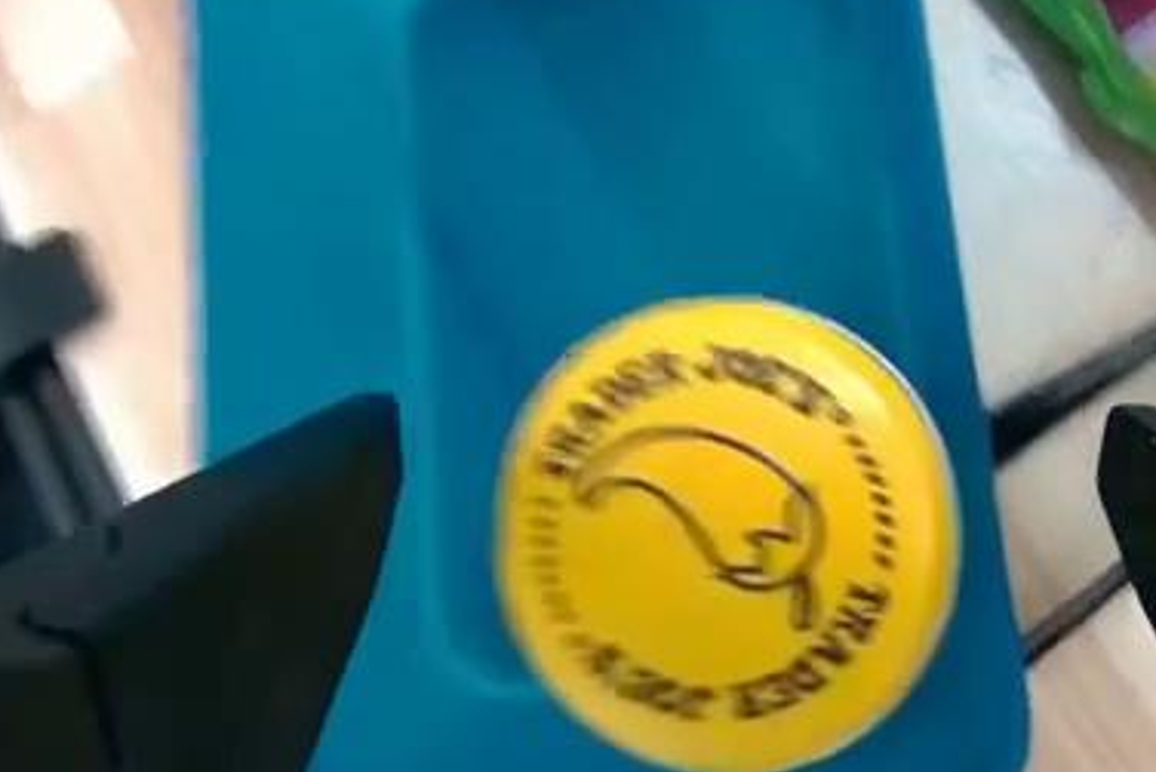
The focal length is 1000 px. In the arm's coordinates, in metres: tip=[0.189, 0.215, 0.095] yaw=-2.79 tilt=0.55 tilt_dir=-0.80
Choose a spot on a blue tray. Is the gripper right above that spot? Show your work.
Blue tray: pixel (576, 84)
Spot straight below the gripper: (761, 441)
Offset right in the image ~ -0.059 m
Offset up in the image ~ 0.078 m
Image right, in the arm's axes = (cos(yaw), sin(yaw)) = (cos(-2.79), sin(-2.79)) = (-0.939, -0.344)
Image up, in the arm's axes = (-sin(yaw), cos(yaw)) = (0.344, -0.939)
Move = offset right * image right + offset up * image up = -0.059 * (-0.939, -0.344) + 0.078 * (0.344, -0.939) = (0.082, -0.053) m
New position = tip + move = (0.189, 0.215) + (0.082, -0.053) = (0.271, 0.162) m
Distance to move = sqrt(0.082**2 + (-0.053)**2) = 0.098 m
Lined up (within 0.02 m)? 0.098 >= 0.02, so no
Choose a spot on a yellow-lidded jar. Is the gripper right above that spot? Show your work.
Yellow-lidded jar: pixel (727, 552)
Spot straight below the gripper: (761, 441)
Offset right in the image ~ -0.002 m
Offset up in the image ~ -0.011 m
Image right, in the arm's axes = (cos(yaw), sin(yaw)) = (cos(-2.79), sin(-2.79)) = (-0.939, -0.344)
Image up, in the arm's axes = (-sin(yaw), cos(yaw)) = (0.344, -0.939)
Move = offset right * image right + offset up * image up = -0.002 * (-0.939, -0.344) + (-0.011) * (0.344, -0.939) = (-0.002, 0.011) m
New position = tip + move = (0.189, 0.215) + (-0.002, 0.011) = (0.187, 0.226) m
Distance to move = sqrt((-0.002)**2 + 0.011**2) = 0.011 m
Lined up (within 0.02 m)? 0.011 < 0.02, so yes
